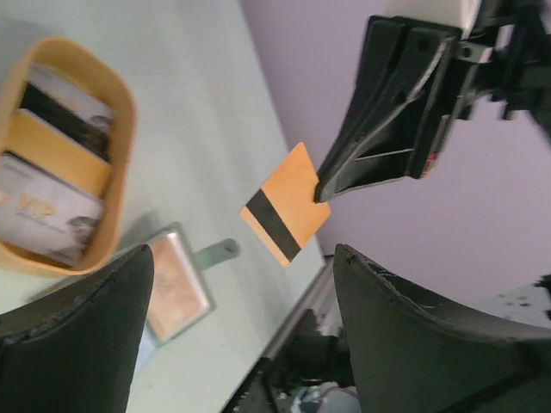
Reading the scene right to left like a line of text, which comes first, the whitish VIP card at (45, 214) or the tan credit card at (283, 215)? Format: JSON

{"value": "the tan credit card"}

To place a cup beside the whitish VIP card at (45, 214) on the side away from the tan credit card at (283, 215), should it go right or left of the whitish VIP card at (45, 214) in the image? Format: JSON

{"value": "left"}

